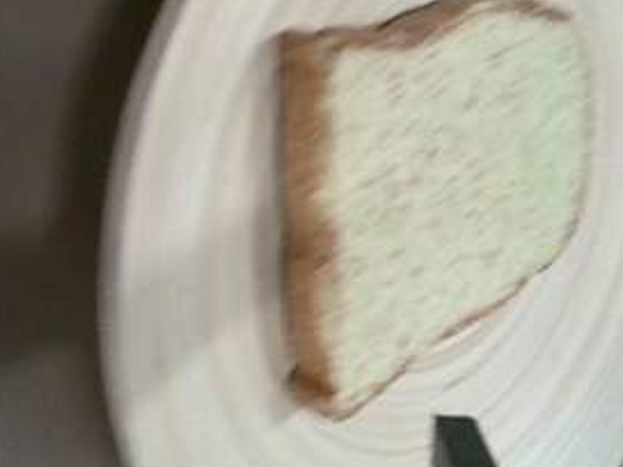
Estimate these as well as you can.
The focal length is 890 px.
depth to point (x=498, y=214)	12.3 inches.
foreground pick, point (x=527, y=40) vs point (x=605, y=33)	Point (x=527, y=40).
point (x=186, y=53) depth from viewpoint	7.9 inches.
point (x=246, y=5) observed depth	8.5 inches.
